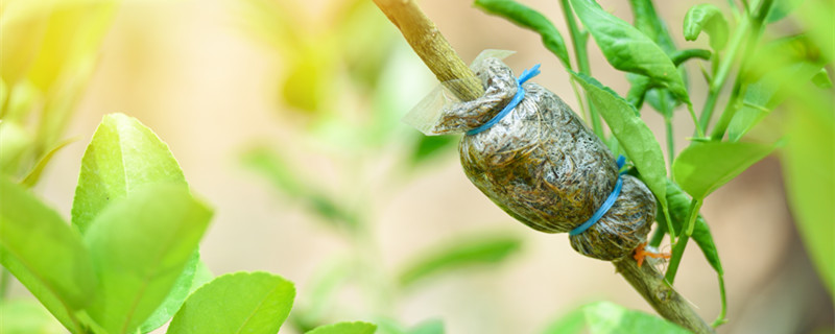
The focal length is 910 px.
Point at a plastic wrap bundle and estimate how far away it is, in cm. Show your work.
Position in the image: (544, 164)
Endpoints: (454, 103), (642, 241)
Size in the image = sqrt((642 - 454)^2 + (241 - 103)^2) = 233 px
Actual size ≈ 10.1 cm
Distance from the camera = focal length * actual size / size in the image = 910 * 10.1 / 233 = 39.4 cm
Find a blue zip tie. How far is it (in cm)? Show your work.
Position in the image: (604, 205)
Endpoints: (575, 235), (625, 157)
Size in the image = sqrt((625 - 575)^2 + (235 - 157)^2) = 93 px
Actual size ≈ 4.1 cm
Distance from the camera = focal length * actual size / size in the image = 910 * 4.1 / 93 = 40.1 cm
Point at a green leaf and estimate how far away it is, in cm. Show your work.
Position in the image: (629, 135)
Endpoints: (581, 73), (666, 206)
Size in the image = sqrt((666 - 581)^2 + (206 - 73)^2) = 158 px
Actual size ≈ 6.5 cm
Distance from the camera = focal length * actual size / size in the image = 910 * 6.5 / 158 = 37.4 cm
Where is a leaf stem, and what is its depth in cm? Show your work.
Position in the image: (683, 240)
Endpoints: (668, 281), (698, 198)
Size in the image = sqrt((698 - 668)^2 + (281 - 198)^2) = 88 px
Actual size ≈ 3.8 cm
Distance from the camera = focal length * actual size / size in the image = 910 * 3.8 / 88 = 39.3 cm
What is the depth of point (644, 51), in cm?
38.1
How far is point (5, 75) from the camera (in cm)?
51.8
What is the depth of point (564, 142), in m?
0.393
